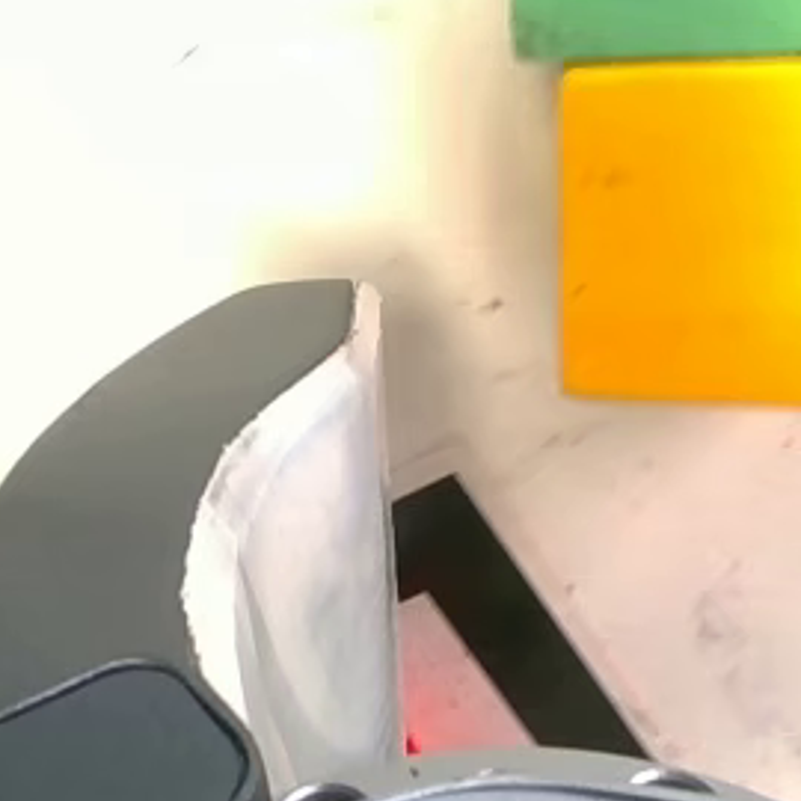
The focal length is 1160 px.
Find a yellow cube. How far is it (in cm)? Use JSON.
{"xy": [752, 200], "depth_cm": 12.4}
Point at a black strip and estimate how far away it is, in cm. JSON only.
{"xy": [449, 556], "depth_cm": 20.2}
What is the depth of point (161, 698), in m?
0.072
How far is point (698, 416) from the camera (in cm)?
17.9
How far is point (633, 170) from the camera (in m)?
0.127
